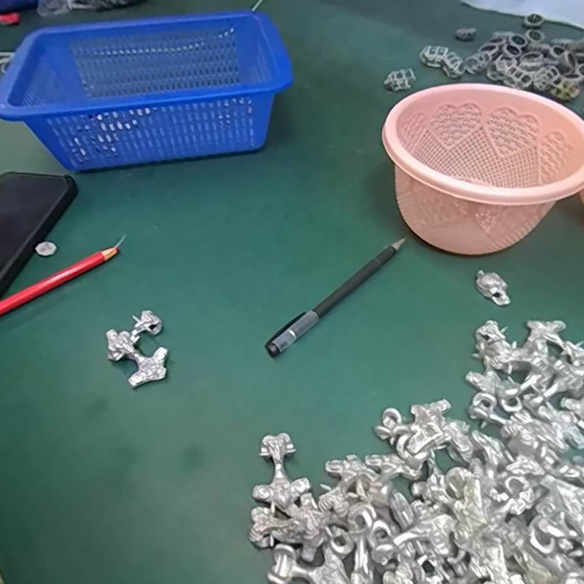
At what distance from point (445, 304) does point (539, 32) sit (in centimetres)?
50.7

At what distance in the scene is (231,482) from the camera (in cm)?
26.2

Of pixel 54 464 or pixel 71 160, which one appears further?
pixel 71 160

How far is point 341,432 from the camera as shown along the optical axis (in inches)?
10.98

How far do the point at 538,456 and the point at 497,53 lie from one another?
0.528m

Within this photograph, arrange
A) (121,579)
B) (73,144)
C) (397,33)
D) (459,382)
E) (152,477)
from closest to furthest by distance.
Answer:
(121,579) < (152,477) < (459,382) < (73,144) < (397,33)

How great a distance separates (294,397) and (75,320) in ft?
0.565

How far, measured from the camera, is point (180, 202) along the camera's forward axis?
1.356 ft

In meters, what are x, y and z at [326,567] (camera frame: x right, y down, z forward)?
(0.017, 0.133, 0.222)

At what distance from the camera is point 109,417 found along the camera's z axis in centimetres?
29.0

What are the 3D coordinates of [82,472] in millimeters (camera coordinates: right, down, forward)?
(-124, 106, 269)

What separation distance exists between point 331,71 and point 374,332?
0.408m

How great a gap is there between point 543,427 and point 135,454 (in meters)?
0.241

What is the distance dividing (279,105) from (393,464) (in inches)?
16.27

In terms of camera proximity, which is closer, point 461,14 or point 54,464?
point 54,464

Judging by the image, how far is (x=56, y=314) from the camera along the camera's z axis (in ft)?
1.104

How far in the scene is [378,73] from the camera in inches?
22.84

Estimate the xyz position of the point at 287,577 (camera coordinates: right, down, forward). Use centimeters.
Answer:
(-0.2, 14.1, 22.6)

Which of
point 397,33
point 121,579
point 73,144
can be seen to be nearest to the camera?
point 121,579

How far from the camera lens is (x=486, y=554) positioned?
0.212 meters

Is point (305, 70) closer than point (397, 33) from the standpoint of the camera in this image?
Yes

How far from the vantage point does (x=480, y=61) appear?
0.569 meters

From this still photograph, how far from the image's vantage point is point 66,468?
0.270 metres
